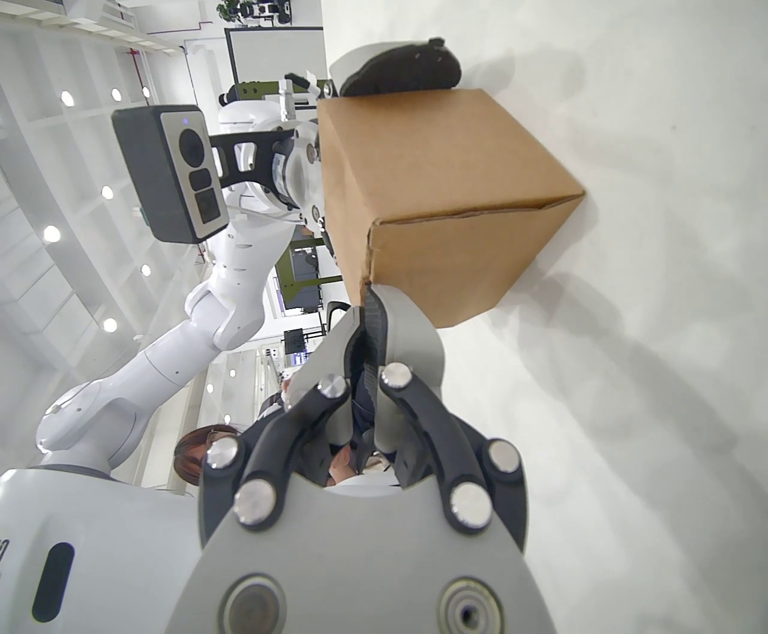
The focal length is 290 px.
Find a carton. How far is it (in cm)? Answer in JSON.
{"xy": [444, 181], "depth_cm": 9.5}
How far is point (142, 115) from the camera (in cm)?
12.6
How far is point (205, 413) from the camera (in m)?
5.154
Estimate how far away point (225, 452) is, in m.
0.067
